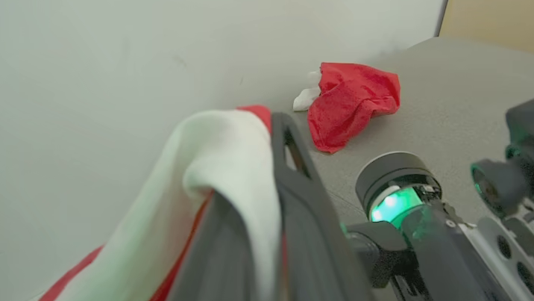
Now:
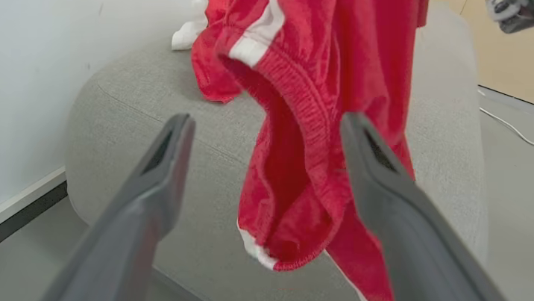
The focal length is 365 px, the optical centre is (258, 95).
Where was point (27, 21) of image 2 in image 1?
[196, 90]
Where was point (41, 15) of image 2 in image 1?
[204, 85]
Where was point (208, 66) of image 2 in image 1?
[320, 124]
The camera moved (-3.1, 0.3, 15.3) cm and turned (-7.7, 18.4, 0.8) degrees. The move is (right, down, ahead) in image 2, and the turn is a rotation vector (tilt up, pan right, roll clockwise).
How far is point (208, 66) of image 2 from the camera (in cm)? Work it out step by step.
In image 1: (320, 124)
Lens distortion: small
Without the rotation = (320, 124) rotated by (7.7, -18.4, -0.8) degrees = (202, 74)
Disparity in y = 74 - 66 = 8 px, too small to triangulate
Estimated depth ≈ 44.6 cm
